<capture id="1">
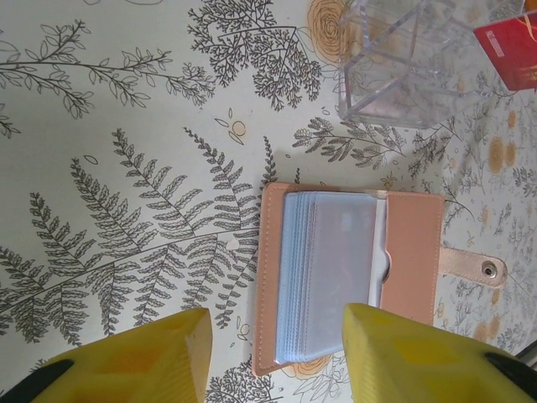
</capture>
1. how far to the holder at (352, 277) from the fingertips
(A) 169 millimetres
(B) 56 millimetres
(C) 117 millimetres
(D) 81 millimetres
C
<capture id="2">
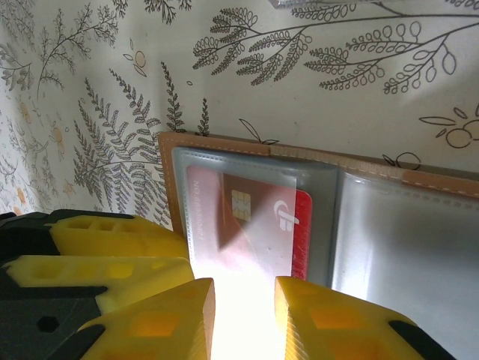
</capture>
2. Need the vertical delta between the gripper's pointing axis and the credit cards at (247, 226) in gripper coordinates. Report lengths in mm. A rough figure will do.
Up 11 millimetres
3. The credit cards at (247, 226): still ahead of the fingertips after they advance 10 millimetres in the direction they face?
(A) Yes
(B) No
A
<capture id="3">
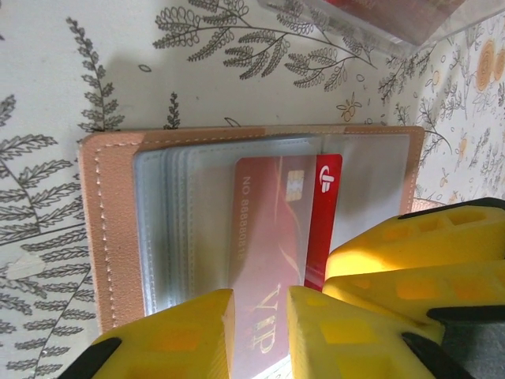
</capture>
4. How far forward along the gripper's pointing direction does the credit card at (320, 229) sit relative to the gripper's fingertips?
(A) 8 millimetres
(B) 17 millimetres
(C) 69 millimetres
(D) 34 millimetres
D
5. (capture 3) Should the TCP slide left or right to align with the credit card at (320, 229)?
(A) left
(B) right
B
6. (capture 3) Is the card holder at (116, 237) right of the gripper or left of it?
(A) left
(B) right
A
